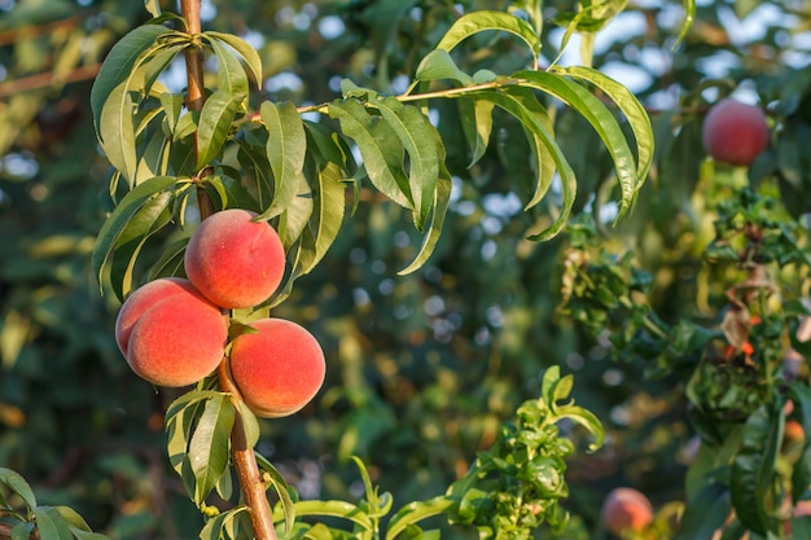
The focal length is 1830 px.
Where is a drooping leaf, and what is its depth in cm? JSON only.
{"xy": [553, 152], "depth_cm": 116.0}
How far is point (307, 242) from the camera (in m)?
1.212
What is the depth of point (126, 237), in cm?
118.2
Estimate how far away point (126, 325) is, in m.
1.155
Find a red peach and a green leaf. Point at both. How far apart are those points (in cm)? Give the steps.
Red peach: pixel (277, 367), depth ≈ 113.3 cm
Green leaf: pixel (596, 122), depth ≈ 118.0 cm
Offset across the image ≈ 25.6 cm
Depth offset = 118.0 - 113.3 = 4.7 cm
Total distance = √(offset across the image² + depth offset²) = √(25.6² + 4.7²) = 26.0 cm
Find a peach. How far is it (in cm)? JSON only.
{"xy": [171, 333], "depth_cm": 111.3}
